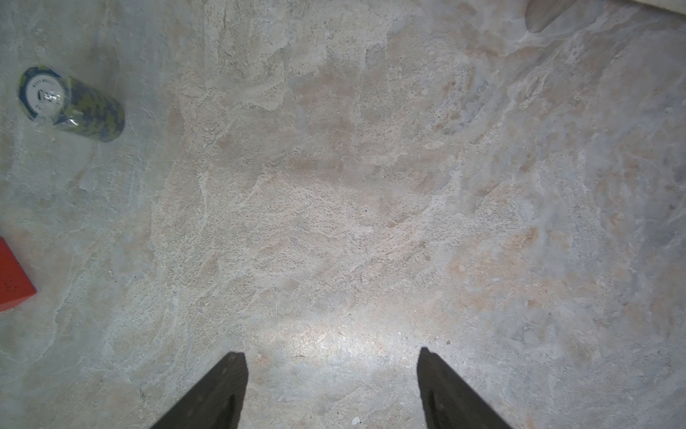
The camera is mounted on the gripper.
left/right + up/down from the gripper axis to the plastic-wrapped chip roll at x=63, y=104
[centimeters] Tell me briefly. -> You'd move 18.9 cm left and 8.2 cm up.
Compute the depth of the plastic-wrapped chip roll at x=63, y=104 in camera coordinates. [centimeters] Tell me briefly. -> That's 16.7 cm.
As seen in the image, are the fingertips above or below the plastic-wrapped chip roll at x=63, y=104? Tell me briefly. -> In the image, the fingertips are below the plastic-wrapped chip roll at x=63, y=104.
